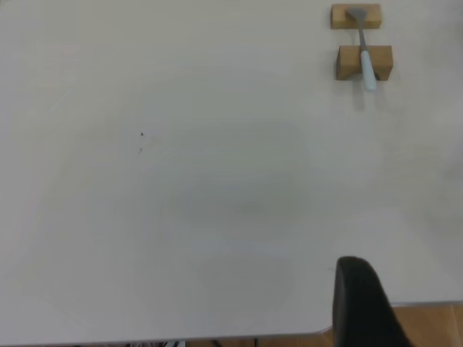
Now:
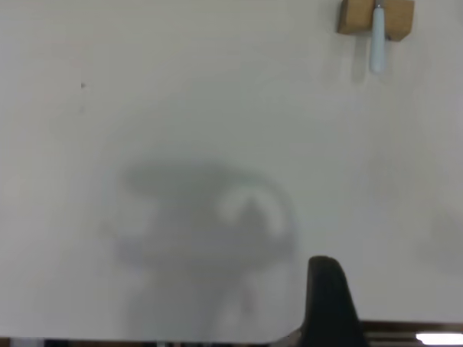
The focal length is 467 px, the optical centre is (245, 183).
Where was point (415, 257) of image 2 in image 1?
[444, 242]
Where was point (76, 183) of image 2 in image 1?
[135, 205]
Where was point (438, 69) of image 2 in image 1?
[424, 95]
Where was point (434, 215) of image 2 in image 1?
[451, 204]
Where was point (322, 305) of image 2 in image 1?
on the gripper
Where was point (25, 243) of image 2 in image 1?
[91, 257]
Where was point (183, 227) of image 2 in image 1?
[226, 232]
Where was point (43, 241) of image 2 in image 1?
[106, 254]
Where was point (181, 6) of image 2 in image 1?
[214, 76]
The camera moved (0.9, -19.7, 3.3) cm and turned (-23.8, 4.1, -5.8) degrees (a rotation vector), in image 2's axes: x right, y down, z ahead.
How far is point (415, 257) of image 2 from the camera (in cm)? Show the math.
Match in image 1: (444, 242)
Lens distortion: small
Without the rotation = (444, 242) rotated by (23.8, -4.1, 5.8) degrees = (413, 64)
Disparity in y = 64 - 257 = -193 px
Pixels from centre = 64 - 183 = -119 px
Depth = (focal length · move down - pixels from centre · move ahead) / disparity = (467 · (-19.7) - (-119) · 3.3) / (-193) = (-9199.9 - (-392.7)) / (-193) = -8807.2 / (-193) = 45.6 cm
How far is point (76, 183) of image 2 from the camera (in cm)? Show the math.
Match in image 1: (135, 205)
Lens distortion: small
Without the rotation = (135, 205) rotated by (23.8, -4.1, 5.8) degrees = (97, -13)
Disparity in y = -13 - 183 = -196 px
Pixels from centre = -13 - 183 = -196 px
Depth = (focal length · move down - pixels from centre · move ahead) / disparity = (467 · (-19.7) - (-196) · 3.3) / (-196) = (-9199.9 - (-646.8)) / (-196) = -8553.1 / (-196) = 43.6 cm
